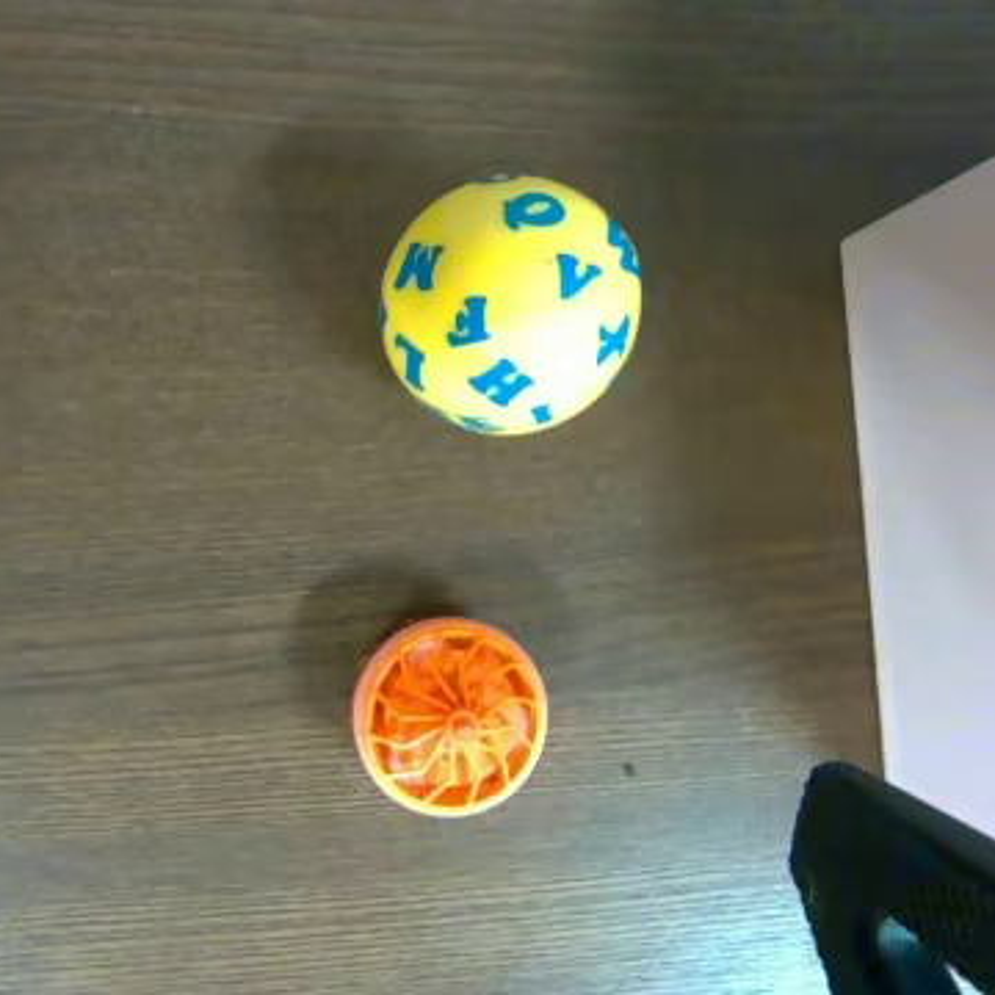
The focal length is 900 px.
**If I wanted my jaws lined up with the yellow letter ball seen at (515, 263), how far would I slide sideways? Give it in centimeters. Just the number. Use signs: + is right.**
3.2

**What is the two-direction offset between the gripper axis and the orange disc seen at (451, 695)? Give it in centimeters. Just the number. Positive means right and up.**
[2.0, -7.6]

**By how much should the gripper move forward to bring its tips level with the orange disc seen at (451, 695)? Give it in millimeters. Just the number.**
116

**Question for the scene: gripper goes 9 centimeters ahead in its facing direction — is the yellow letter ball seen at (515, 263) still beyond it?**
yes

